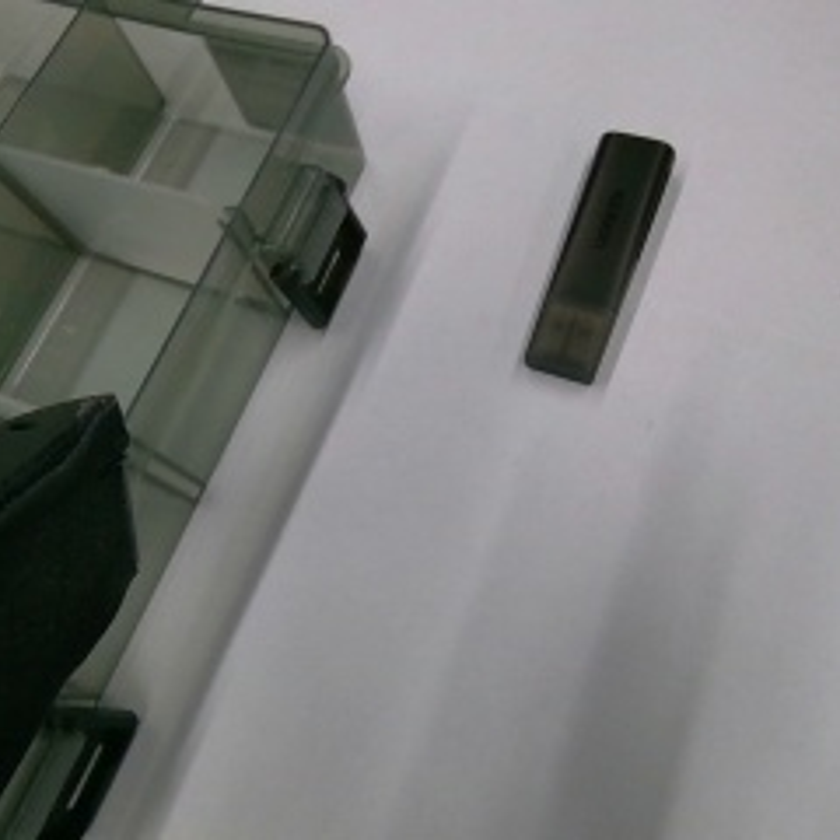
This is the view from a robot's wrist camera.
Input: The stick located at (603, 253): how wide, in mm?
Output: approx. 16 mm
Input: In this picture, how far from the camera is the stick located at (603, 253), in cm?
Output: approx. 17.0 cm
